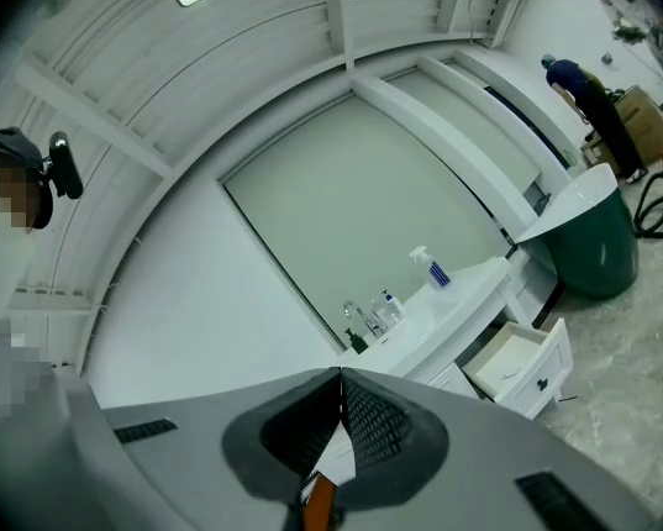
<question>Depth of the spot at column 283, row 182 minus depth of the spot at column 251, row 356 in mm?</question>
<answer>352</answer>
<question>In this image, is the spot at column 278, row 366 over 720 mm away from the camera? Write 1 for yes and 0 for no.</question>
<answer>1</answer>
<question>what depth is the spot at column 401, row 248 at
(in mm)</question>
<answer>1215</answer>
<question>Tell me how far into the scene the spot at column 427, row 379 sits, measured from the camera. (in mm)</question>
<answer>487</answer>
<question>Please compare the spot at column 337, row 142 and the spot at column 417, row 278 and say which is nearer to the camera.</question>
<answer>spot at column 417, row 278</answer>
